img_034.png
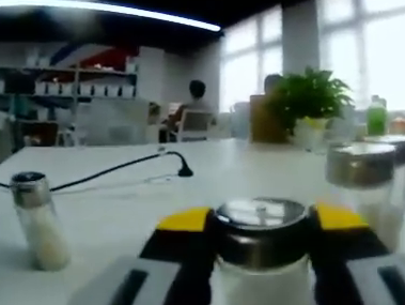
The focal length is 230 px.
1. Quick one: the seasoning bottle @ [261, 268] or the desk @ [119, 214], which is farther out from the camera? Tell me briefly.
The desk is the more distant one.
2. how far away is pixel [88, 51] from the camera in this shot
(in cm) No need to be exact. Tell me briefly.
It's about 417cm away.
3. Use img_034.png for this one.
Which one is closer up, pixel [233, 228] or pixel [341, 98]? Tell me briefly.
Pixel [233, 228] is closer.
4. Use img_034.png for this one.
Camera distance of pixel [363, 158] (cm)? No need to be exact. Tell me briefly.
Roughly 12cm.
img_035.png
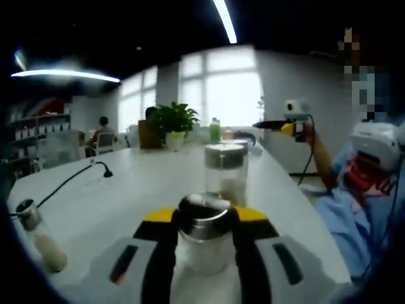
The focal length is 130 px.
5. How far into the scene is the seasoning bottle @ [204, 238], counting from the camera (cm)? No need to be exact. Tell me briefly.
Around 9cm.
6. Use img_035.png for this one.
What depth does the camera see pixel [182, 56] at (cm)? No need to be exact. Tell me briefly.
Pixel [182, 56] sits about 248cm away.
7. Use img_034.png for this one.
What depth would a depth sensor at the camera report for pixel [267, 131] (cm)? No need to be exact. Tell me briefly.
Roughly 111cm from the viewpoint.
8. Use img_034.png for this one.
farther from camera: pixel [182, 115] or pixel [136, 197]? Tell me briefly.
Pixel [182, 115], by depth.
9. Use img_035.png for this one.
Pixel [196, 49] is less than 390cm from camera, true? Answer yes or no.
Yes.
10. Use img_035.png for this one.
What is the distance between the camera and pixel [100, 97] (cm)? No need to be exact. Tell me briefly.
Somewhere near 368cm.
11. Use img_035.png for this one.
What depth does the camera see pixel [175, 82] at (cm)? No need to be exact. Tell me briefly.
264cm from the camera.
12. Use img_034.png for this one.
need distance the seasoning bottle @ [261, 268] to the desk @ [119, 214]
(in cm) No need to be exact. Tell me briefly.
I'd say 28cm.
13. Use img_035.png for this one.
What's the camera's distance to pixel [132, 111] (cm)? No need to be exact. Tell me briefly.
Approximately 320cm.
